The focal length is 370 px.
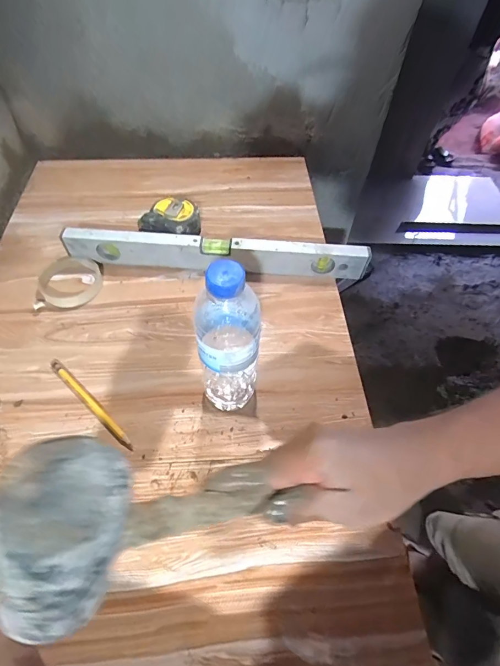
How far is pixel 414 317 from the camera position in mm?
1619

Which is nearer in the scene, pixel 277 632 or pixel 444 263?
pixel 277 632

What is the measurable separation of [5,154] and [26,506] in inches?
29.94

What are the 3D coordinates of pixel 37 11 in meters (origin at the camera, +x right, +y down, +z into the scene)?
(-0.329, -0.499, 0.568)

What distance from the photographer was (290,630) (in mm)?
331

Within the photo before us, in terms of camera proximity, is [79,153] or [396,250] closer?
[79,153]

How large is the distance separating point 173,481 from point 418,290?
1.80 metres

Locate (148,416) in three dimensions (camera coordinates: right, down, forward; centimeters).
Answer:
(-12.4, 10.2, 44.7)

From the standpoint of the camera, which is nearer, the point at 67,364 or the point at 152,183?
the point at 67,364

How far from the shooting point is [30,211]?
0.67 metres

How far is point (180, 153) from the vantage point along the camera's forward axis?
0.79 meters

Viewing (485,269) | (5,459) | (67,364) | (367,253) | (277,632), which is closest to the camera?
(277,632)

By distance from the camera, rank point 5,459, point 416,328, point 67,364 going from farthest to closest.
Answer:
point 416,328
point 67,364
point 5,459

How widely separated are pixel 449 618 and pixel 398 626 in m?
1.11

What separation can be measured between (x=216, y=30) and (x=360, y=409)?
656 millimetres

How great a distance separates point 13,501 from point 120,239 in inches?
17.45

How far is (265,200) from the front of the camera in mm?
706

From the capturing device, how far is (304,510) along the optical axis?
0.836 ft

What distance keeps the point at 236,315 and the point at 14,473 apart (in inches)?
7.35

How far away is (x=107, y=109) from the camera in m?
0.70

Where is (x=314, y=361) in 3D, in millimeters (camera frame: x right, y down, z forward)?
(86, 38, 493)

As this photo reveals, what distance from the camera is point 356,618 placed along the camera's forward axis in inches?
13.31

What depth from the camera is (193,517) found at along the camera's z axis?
0.24 metres
